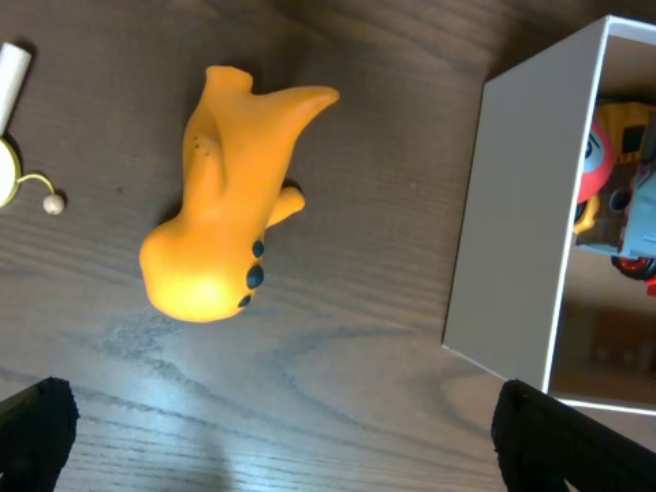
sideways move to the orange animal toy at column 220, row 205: left 3 centimetres
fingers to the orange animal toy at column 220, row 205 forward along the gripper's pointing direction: 14 centimetres
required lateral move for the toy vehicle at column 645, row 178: right
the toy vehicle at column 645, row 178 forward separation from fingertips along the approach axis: 17 centimetres
